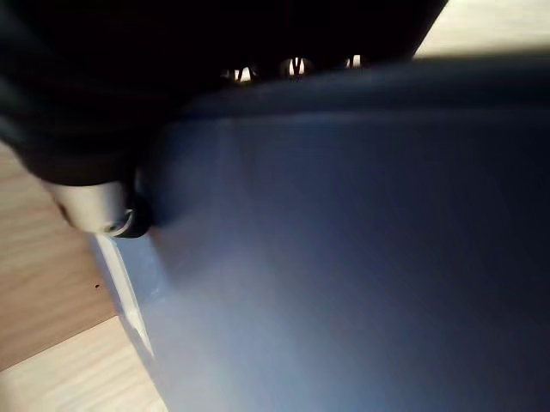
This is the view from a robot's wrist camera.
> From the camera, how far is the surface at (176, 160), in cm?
7.5 centimetres.
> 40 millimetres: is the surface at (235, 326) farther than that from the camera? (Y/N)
Y.
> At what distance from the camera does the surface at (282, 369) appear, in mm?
75 millimetres.
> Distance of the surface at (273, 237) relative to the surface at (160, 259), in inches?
2.6 inches.
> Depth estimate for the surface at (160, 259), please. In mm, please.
108 millimetres.
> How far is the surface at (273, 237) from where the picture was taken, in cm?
6.0 centimetres.
